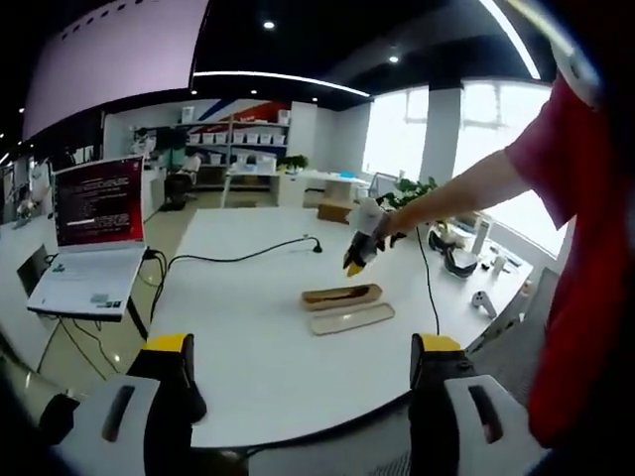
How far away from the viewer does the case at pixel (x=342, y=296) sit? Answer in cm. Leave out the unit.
55.9

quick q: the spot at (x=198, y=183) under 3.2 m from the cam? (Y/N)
N

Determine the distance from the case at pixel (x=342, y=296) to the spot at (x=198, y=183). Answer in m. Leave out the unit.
5.728

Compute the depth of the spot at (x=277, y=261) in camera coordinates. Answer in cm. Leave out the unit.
71.2

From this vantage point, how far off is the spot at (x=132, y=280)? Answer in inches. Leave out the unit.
12.6

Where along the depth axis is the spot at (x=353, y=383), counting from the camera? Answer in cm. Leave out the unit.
32.3

